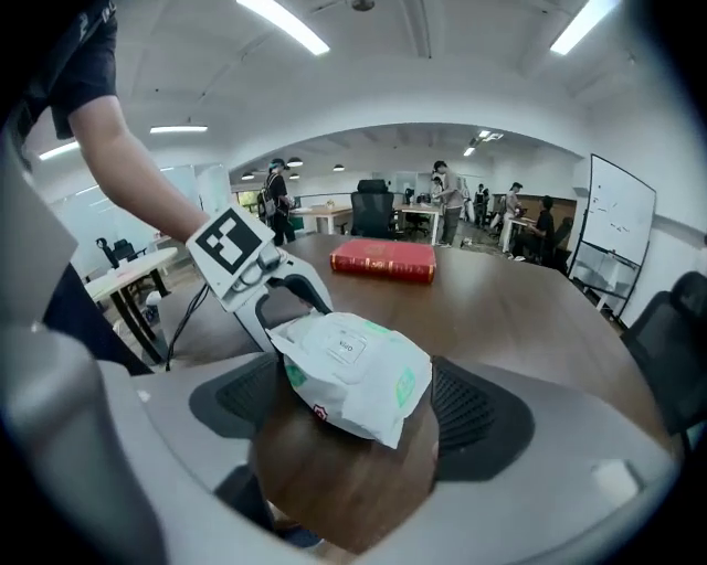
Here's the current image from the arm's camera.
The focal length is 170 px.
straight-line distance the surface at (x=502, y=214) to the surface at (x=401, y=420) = 5142mm.
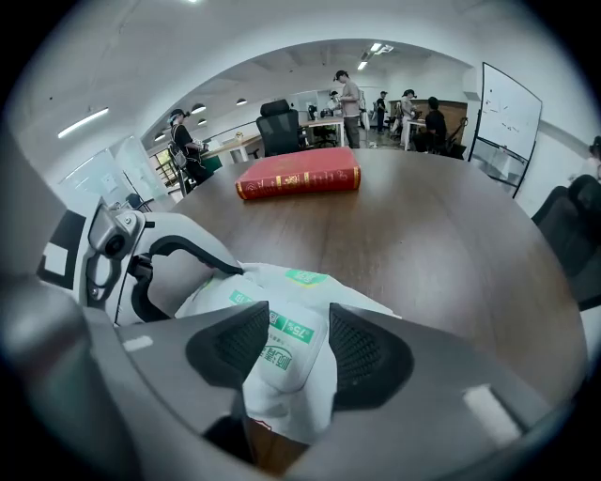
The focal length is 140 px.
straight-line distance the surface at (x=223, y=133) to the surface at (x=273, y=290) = 3718mm.
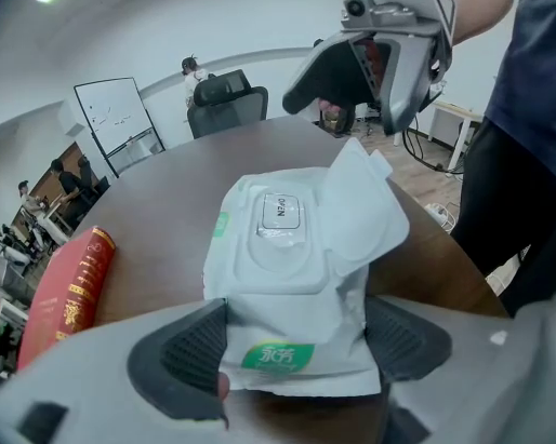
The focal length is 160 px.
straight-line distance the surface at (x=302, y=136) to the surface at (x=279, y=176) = 275mm.
